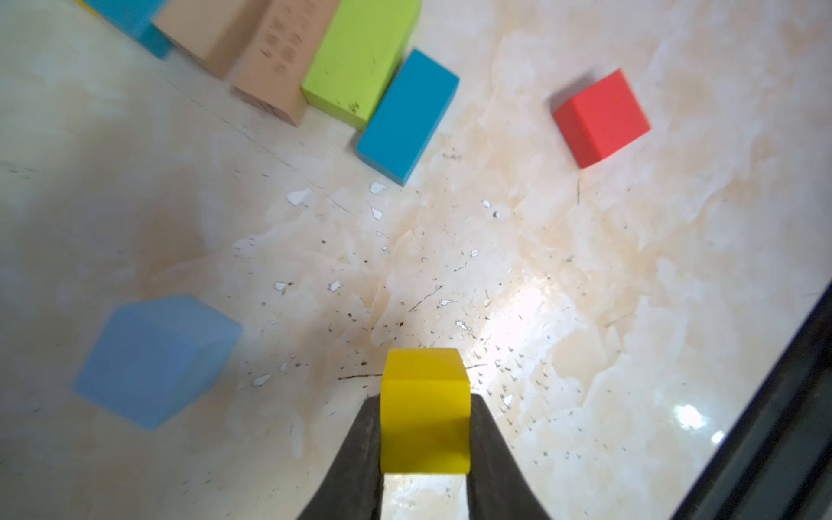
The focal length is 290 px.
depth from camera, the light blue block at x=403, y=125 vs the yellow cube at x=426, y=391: farther
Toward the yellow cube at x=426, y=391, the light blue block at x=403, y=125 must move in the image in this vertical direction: down.
